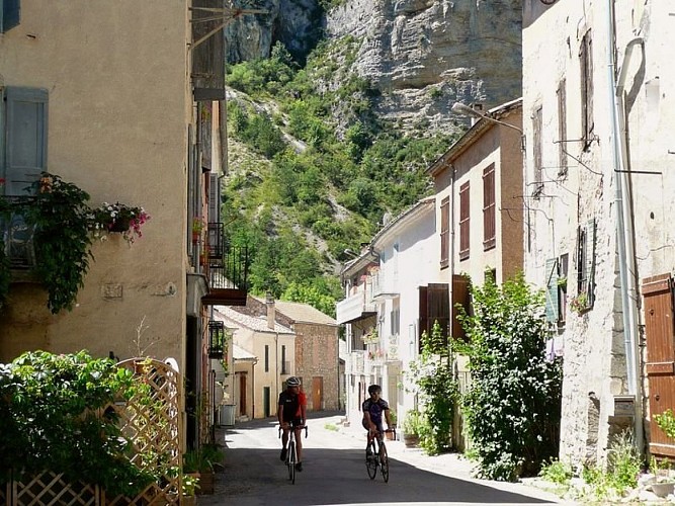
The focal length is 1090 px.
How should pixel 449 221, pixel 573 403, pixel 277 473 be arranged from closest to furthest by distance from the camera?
pixel 573 403 → pixel 277 473 → pixel 449 221

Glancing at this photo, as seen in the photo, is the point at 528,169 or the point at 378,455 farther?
the point at 528,169

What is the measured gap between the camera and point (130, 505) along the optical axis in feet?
39.2

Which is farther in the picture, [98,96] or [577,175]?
[577,175]

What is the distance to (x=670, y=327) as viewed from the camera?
43.5 feet

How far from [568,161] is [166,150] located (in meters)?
6.92

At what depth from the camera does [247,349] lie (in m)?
68.6

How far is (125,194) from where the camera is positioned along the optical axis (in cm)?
1418

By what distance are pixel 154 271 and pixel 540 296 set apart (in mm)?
8393

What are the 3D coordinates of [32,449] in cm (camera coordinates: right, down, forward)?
(-319, 206, 1148)

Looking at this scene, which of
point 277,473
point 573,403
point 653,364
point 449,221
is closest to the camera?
point 653,364

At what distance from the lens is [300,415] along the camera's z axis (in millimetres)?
18281

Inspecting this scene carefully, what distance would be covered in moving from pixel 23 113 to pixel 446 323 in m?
16.2

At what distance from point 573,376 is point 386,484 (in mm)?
3372

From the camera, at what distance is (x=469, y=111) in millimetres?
23516

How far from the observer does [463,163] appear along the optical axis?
28.0 meters

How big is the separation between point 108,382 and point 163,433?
40.2 inches

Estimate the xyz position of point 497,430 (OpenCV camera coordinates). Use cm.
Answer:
(277, 307, 1894)

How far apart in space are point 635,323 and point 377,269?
28937mm

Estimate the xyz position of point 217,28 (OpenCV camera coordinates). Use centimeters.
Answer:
(-175, -325, 1588)

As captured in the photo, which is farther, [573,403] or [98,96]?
[573,403]

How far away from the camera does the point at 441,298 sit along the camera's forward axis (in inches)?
1105

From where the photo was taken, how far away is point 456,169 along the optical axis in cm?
2891
